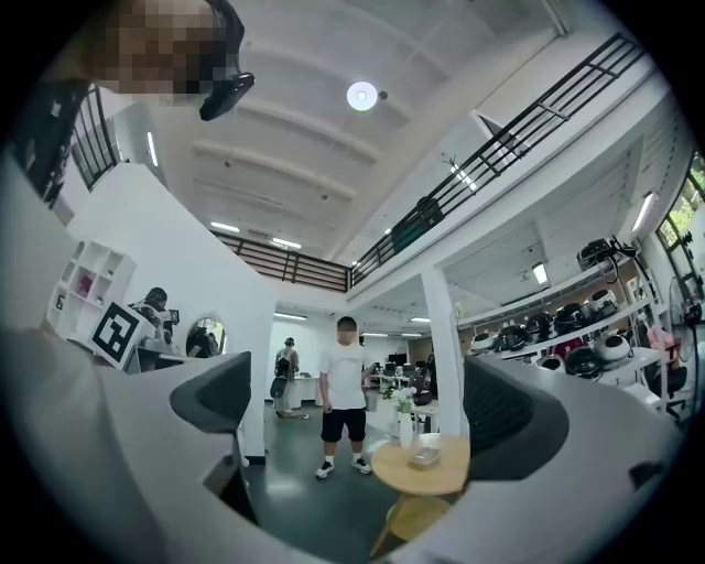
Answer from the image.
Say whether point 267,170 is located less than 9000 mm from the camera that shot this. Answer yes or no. yes
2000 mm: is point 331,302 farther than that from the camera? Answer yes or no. yes
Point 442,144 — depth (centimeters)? 361.9 cm
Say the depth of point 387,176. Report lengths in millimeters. 3841 mm
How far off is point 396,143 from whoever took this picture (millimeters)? 3683 mm
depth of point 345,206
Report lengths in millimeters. 5813 mm
